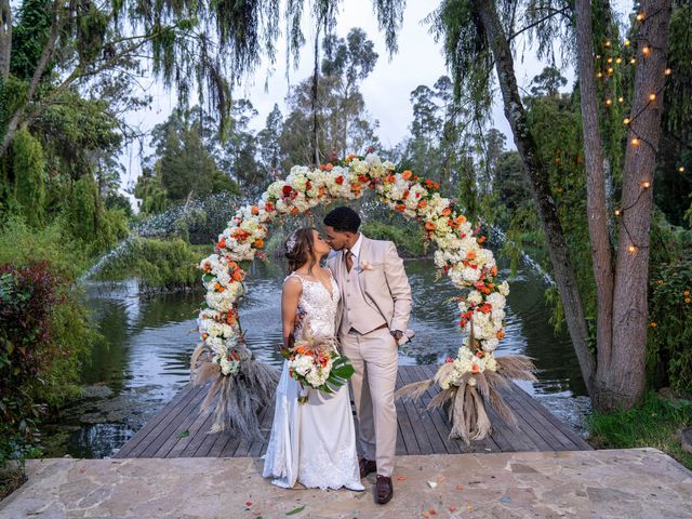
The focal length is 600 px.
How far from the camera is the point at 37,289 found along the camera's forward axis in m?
4.23

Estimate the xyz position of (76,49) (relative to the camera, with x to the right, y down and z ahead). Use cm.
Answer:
(-570, -444, 1266)

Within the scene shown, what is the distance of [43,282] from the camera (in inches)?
169

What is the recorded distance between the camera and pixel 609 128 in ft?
23.7

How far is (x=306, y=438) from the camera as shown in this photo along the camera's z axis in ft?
13.1

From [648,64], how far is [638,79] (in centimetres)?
16

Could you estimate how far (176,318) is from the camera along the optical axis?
1449cm

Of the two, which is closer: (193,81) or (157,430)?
(157,430)

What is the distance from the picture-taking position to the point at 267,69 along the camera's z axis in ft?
22.0

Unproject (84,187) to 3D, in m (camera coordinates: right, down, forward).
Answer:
(-5.41, -1.49, 12.42)

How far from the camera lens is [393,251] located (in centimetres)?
404

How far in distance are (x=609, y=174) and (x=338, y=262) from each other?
16.6 feet

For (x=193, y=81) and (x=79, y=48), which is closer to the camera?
(x=193, y=81)

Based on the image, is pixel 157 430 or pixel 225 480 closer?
pixel 225 480

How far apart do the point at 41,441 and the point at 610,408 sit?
6453mm

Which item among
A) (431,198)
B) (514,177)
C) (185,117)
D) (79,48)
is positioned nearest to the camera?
(431,198)

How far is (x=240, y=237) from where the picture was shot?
5422 mm

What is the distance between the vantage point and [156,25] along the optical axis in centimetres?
1060

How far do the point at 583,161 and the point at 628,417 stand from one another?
311cm

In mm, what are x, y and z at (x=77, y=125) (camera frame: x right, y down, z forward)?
(-6000, -2982, 13391)

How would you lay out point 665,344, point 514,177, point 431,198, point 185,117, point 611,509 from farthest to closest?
point 514,177 > point 185,117 > point 665,344 > point 431,198 > point 611,509

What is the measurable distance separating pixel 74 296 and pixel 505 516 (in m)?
7.54

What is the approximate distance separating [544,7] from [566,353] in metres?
6.14
